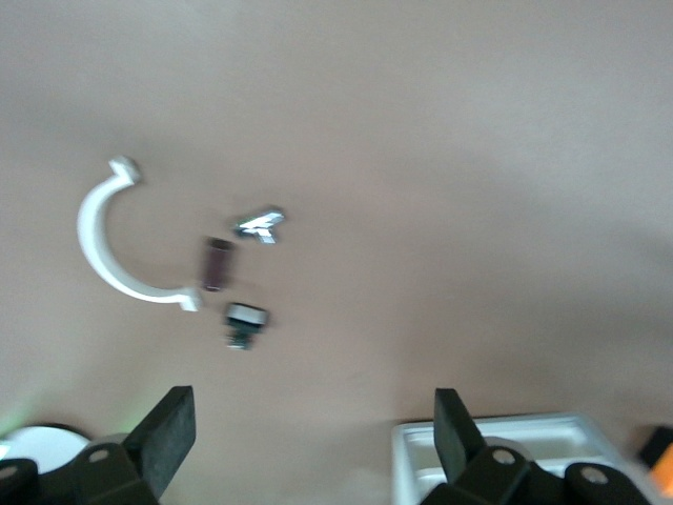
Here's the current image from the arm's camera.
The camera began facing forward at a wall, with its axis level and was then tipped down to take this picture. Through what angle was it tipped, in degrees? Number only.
68
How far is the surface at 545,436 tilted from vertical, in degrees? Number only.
63
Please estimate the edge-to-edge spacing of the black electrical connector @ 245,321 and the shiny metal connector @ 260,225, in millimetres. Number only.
93
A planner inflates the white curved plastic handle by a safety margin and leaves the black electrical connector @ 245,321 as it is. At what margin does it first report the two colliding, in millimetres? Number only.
34
